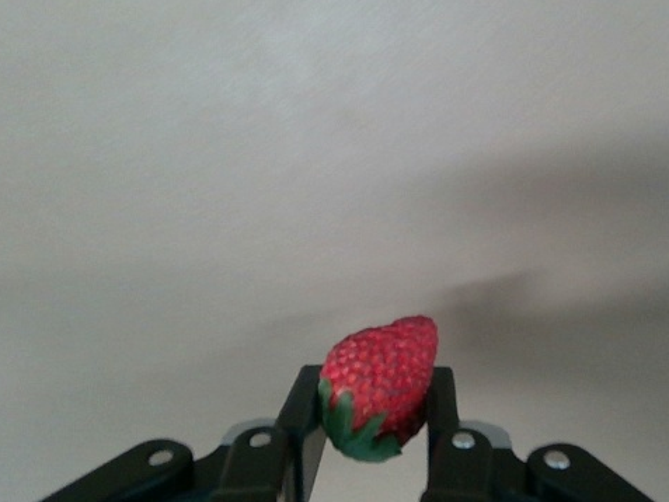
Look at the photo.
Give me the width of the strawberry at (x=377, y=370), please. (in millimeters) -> ~27 mm.
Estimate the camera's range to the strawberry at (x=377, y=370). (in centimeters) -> ~13.2 cm.
